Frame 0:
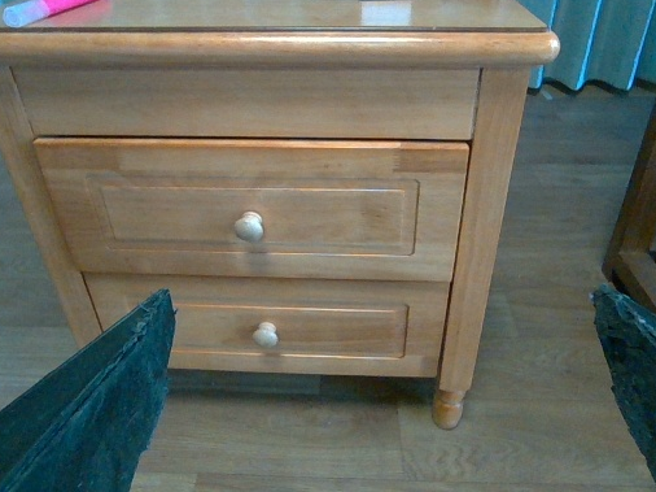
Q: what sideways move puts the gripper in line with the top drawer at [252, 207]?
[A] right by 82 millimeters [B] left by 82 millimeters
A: B
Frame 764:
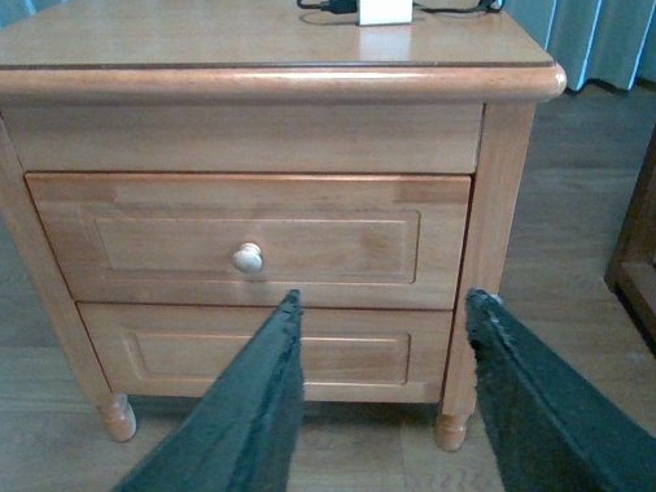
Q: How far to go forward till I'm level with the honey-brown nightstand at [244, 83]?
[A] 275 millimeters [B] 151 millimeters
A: A
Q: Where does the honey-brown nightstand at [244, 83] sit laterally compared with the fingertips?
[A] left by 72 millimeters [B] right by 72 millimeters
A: A
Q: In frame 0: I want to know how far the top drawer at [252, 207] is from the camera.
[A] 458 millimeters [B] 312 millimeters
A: A
